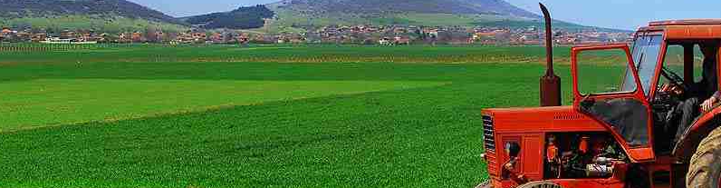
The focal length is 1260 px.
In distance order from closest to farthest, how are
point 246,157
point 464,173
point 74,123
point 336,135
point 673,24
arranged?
point 673,24, point 464,173, point 246,157, point 336,135, point 74,123

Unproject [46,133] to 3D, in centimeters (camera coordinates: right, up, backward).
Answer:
(-747, -95, -3091)

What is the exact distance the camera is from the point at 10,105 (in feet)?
144

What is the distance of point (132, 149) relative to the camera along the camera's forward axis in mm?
26180

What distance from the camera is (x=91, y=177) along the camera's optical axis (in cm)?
2042

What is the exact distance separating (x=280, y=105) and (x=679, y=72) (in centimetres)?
3121

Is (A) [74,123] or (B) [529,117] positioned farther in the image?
(A) [74,123]

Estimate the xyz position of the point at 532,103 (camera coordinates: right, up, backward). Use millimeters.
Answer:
(5803, -335, -42285)

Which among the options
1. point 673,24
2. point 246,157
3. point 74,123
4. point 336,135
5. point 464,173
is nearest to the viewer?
point 673,24

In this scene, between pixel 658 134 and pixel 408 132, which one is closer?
pixel 658 134

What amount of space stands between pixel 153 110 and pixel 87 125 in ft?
23.1

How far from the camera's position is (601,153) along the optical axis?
10.8 metres

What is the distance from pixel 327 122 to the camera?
3297cm

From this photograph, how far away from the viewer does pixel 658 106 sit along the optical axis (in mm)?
10542

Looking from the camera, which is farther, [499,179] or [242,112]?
[242,112]

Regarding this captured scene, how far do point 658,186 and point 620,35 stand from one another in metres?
2.69

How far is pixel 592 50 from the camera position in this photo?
34.3 feet

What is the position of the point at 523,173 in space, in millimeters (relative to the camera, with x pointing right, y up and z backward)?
(1387, -668, -10613)

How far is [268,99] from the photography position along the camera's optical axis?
1827 inches

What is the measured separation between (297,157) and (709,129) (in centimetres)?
1385

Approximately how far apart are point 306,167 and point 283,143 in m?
5.52

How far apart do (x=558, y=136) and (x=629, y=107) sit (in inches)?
27.4

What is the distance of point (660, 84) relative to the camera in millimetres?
10565
